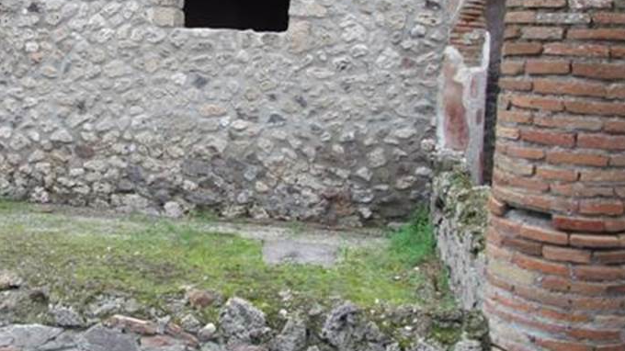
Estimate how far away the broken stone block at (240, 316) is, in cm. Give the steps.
Opposite edges: (217, 319), (266, 319)
Physical span: about 22.2 cm
Span in pixels = 266 - 217 = 49 px
Focal length: about 860 px
Depth = focal length * physical span / span in pixels = 860 * 22.2 / 49 = 389.6 cm
